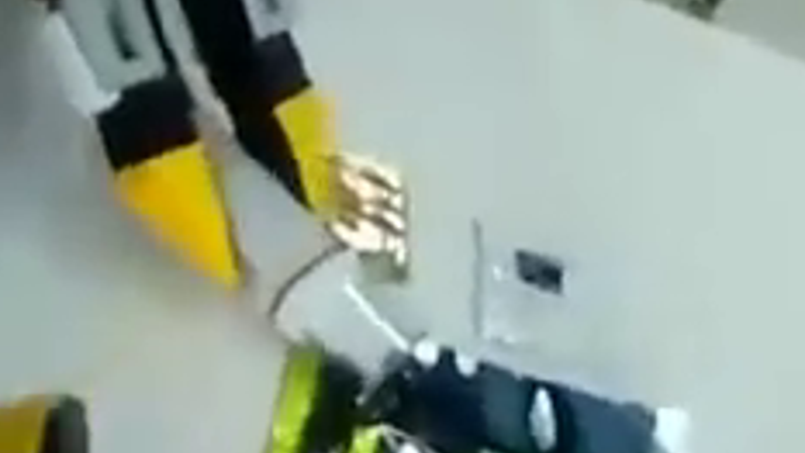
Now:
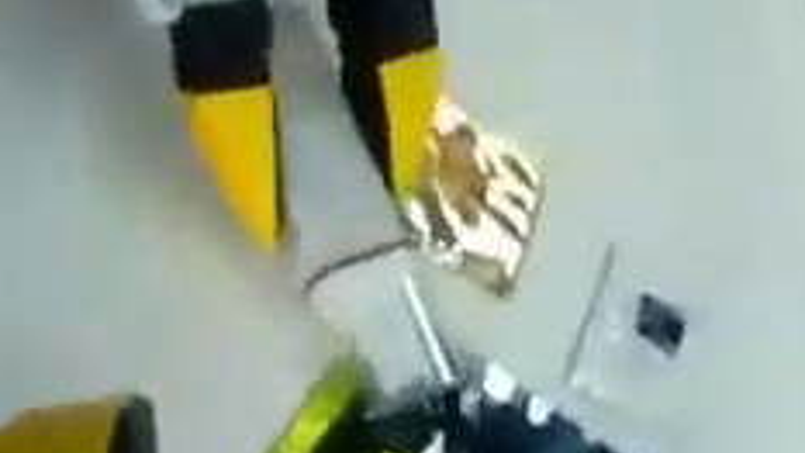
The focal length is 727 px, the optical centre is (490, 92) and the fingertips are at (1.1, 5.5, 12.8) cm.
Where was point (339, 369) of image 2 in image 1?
[299, 372]
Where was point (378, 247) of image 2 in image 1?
[311, 262]
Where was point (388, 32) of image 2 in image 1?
[270, 84]
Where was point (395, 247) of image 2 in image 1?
[323, 259]
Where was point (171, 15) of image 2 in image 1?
[108, 101]
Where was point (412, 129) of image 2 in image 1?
[312, 159]
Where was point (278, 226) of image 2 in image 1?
[235, 263]
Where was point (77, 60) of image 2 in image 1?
[6, 170]
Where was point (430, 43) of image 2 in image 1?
[304, 86]
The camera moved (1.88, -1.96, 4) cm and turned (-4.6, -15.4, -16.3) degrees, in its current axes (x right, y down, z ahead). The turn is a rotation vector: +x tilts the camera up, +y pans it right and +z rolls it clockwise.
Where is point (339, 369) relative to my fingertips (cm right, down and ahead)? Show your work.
Match in image 1: (299, 372)
Lens distortion: significant, but it mostly cancels in the depth
With the camera's turn undone = (299, 372) rotated by (4.6, 15.4, 16.3) degrees = (441, 263)
Parallax in y = 263 - 369 = -106 px
Pixels from centre = 263 - 92 = 171 px
Depth = (focal length * move down - pixels from centre * move ahead) / parallax = (727 * (-1.96) - 171 * 4) / (-106) = (-1424.92 - 684) / (-106) = -2108.92 / (-106) = 19.9 cm
Right of the camera: about -4.4 cm
Down from the camera: about 8.1 cm
From the fingertips = (right, down, depth) - fingertips = (-4.4, 8.1, 19.9) - (1.1, 5.5, 12.8) = (-5.5, 2.6, 7.1) cm
Would the fingertips close on that exact spot? no
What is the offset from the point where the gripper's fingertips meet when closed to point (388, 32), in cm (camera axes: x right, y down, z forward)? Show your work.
Match in image 1: (270, 84)
Lens distortion: too large to triangulate
Depth by eye: about 19.0 cm
Right of the camera = (x - centre x) * depth / focal length = (388 - 490) * 19.0 / 727 = -2.7 cm
Down from the camera = (y - centre y) * depth / focal length = (32 - 92) * 19.0 / 727 = -1.6 cm
From the fingertips = (right, down, depth) - fingertips = (-2.7, -1.6, 19.0) - (1.1, 5.5, 12.8) = (-3.8, -7.1, 6.2) cm
Would the fingertips close on that exact spot? no
